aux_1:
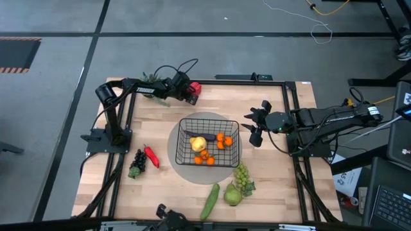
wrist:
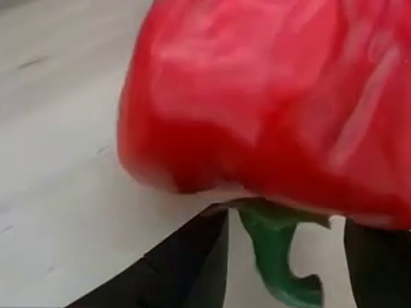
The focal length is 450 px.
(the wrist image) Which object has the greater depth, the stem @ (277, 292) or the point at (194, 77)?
stem @ (277, 292)

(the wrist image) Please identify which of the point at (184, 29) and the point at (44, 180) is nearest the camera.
point at (184, 29)

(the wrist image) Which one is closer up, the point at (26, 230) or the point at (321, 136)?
point at (321, 136)

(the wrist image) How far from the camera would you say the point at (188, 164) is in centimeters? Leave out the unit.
8.5

